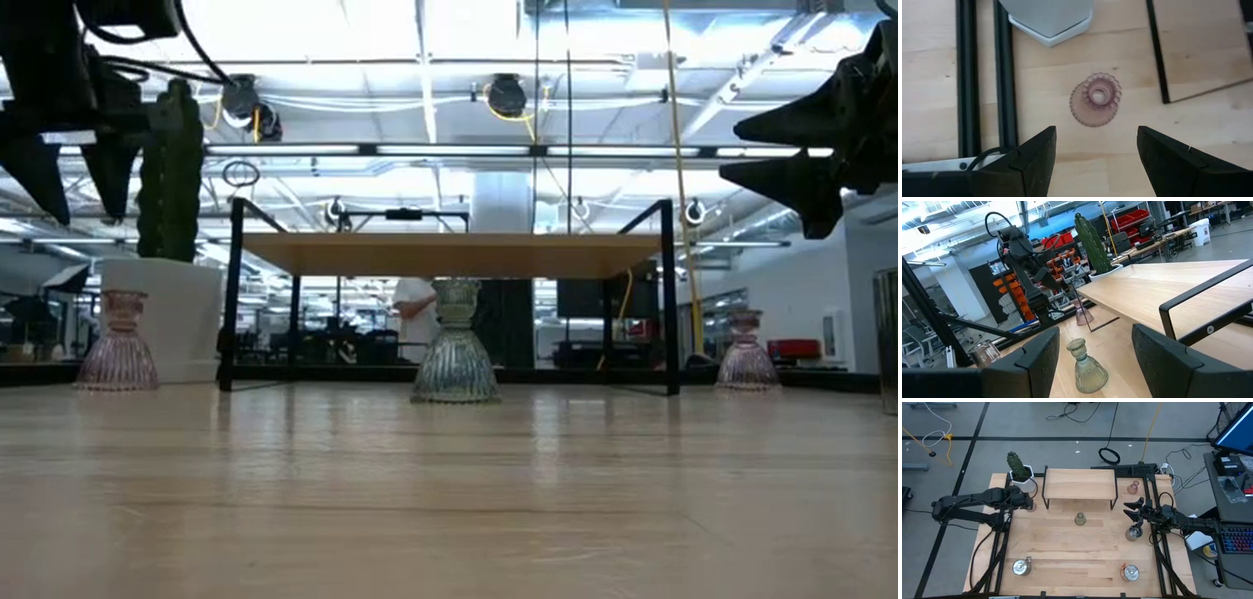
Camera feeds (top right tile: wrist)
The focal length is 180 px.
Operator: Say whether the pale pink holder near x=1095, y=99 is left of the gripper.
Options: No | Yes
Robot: No
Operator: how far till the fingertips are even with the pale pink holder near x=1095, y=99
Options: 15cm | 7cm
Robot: 15cm
